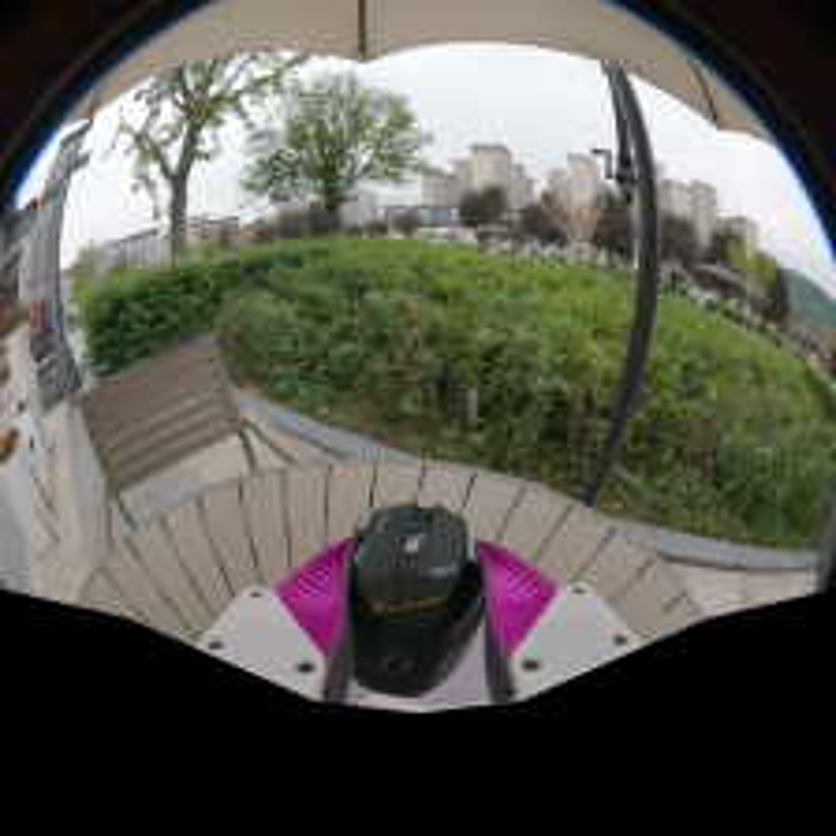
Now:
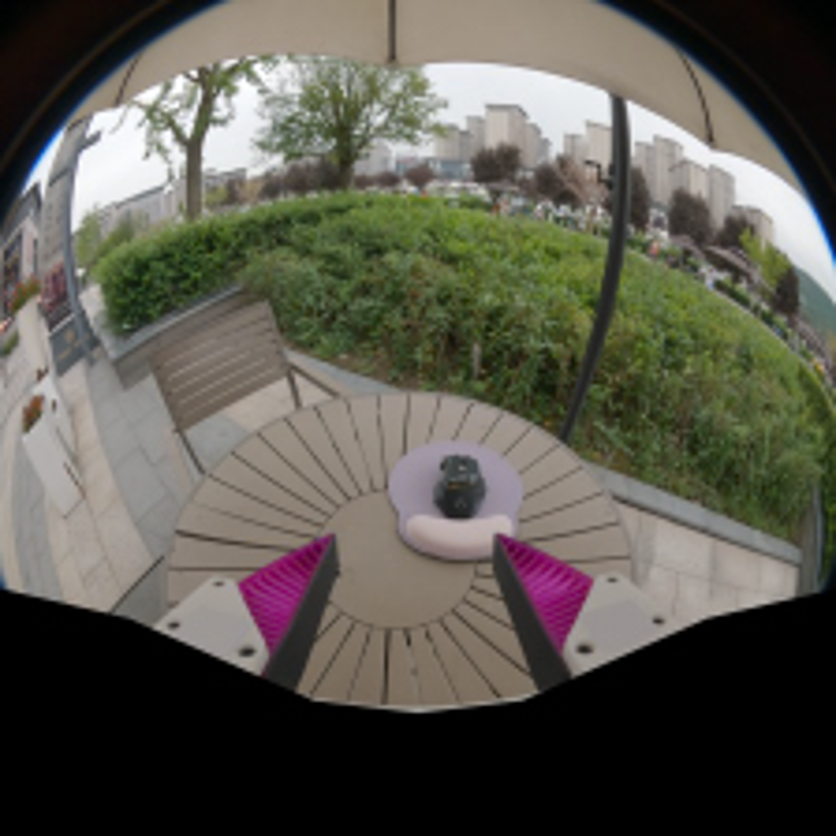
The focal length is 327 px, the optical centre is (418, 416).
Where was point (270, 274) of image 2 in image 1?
[247, 318]
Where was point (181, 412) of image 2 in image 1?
[114, 470]
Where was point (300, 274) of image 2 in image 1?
[276, 316]
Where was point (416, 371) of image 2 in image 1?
[404, 424]
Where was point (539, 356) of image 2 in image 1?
[547, 398]
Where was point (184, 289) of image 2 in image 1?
[162, 333]
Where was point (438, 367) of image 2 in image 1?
[430, 419]
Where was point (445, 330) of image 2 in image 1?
[437, 375]
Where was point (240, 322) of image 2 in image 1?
[181, 363]
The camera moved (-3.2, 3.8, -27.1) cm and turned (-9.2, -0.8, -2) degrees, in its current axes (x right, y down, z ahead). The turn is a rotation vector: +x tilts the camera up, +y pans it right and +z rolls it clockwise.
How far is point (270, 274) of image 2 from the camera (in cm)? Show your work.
In image 1: (247, 318)
Lens distortion: too large to triangulate
Depth ≈ 235.6 cm
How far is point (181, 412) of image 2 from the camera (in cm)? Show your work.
In image 1: (114, 470)
Lens distortion: too large to triangulate
Depth ≈ 86.6 cm
